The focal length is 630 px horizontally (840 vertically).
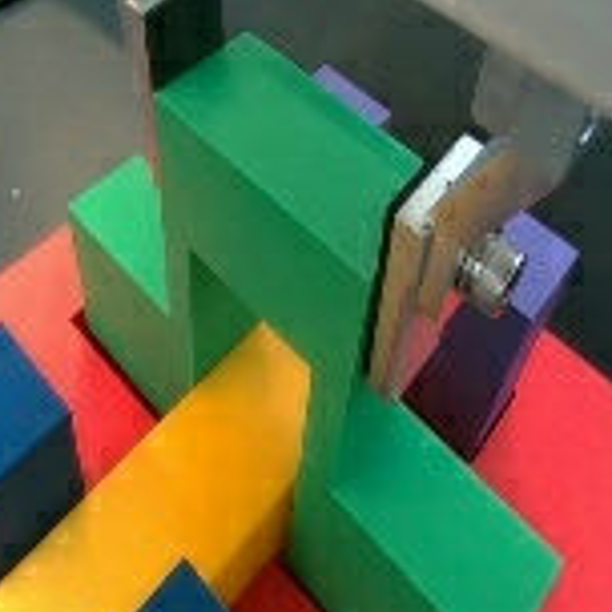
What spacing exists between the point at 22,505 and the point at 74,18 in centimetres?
34.8

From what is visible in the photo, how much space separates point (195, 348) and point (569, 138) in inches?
4.40

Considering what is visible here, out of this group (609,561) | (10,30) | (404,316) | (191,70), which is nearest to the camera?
(404,316)

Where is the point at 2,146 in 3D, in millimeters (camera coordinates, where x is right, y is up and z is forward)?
(-175, 69, 353)

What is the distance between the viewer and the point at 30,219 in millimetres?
327

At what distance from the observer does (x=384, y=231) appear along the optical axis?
0.380 ft

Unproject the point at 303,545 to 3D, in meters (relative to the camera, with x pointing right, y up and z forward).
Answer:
(-0.001, -0.051, 0.176)

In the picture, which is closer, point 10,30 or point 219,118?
point 219,118

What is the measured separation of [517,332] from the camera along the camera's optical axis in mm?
186

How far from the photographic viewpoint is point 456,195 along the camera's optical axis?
10.1 centimetres

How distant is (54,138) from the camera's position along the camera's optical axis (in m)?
0.362

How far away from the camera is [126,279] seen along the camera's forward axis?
18.2 centimetres

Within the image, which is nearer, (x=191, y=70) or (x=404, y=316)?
(x=404, y=316)

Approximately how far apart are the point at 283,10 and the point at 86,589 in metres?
0.305

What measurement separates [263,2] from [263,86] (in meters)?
0.278

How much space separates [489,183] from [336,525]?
7.9 cm

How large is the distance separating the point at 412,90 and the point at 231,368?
0.667 feet

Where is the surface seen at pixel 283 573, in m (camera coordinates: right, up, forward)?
(-0.007, -0.062, 0.189)

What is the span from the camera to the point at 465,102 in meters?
0.332

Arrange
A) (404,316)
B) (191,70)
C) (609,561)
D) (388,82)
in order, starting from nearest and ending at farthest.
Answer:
(404,316)
(191,70)
(609,561)
(388,82)

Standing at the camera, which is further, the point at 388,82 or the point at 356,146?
the point at 388,82

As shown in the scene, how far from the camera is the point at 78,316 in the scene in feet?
0.764

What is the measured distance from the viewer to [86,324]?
0.782 feet
